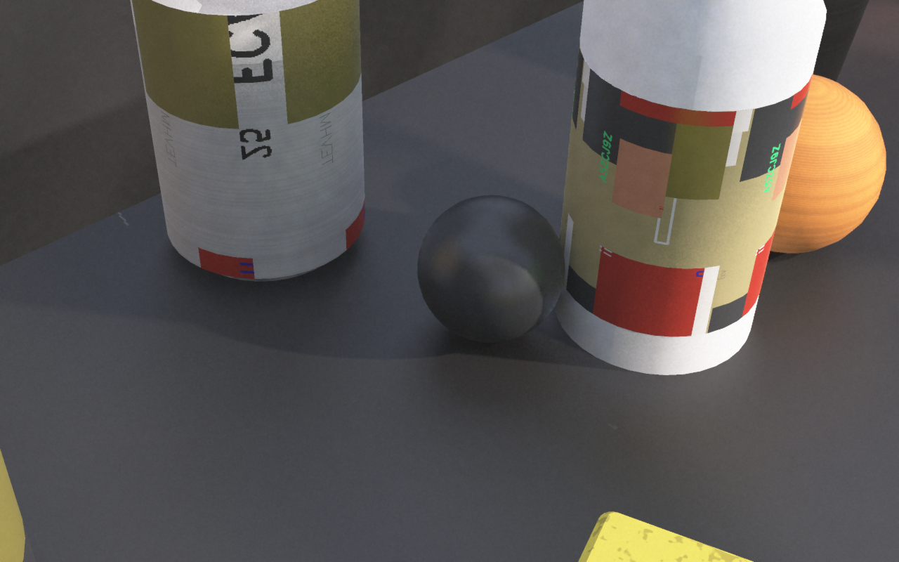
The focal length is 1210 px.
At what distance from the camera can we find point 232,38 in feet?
1.044

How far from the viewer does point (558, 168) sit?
0.430 metres

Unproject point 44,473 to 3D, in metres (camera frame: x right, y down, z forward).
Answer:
(-0.106, 0.050, 0.317)

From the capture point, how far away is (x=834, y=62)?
43.3 centimetres

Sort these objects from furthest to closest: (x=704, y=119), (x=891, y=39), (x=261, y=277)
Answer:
(x=891, y=39) → (x=261, y=277) → (x=704, y=119)

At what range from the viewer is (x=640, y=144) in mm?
305

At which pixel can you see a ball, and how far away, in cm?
[491,268], 33.1 cm

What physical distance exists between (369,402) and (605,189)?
88 millimetres

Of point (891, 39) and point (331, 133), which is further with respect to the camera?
point (891, 39)

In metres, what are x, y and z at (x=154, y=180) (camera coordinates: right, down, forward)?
(-0.193, -0.066, 0.795)

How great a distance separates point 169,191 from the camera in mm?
364

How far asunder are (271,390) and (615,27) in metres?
0.138

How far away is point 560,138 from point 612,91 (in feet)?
0.468

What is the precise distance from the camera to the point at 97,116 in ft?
2.424

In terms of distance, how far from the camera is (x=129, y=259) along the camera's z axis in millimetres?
386

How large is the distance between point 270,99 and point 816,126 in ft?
0.524

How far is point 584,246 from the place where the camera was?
338mm

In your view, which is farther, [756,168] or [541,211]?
[541,211]
